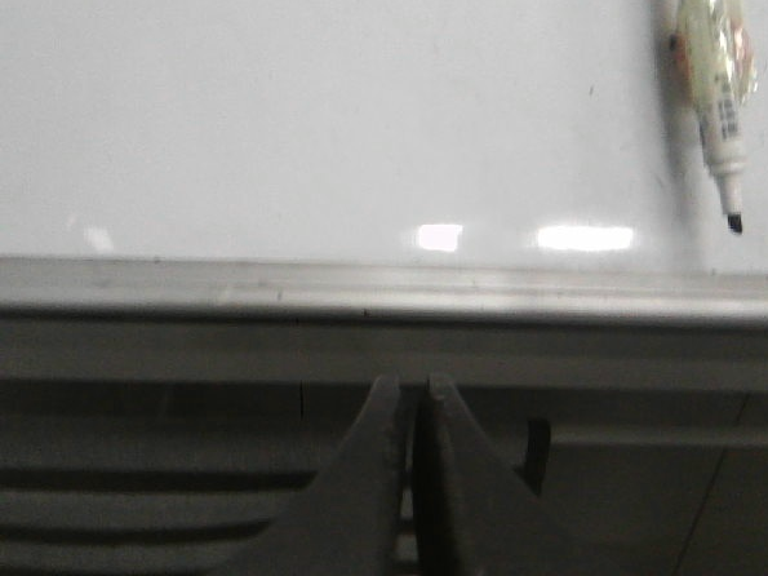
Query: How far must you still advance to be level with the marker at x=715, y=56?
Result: 14.4cm
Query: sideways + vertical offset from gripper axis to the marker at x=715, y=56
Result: right 11.3cm, then up 5.3cm
